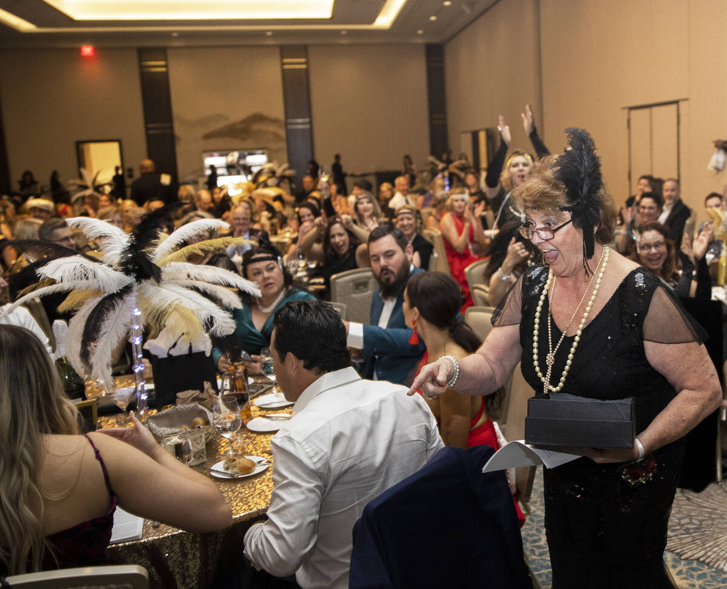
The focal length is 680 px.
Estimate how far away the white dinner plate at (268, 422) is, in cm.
242.6
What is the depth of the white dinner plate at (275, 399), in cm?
271.7
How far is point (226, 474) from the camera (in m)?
2.05
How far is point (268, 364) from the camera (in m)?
3.07
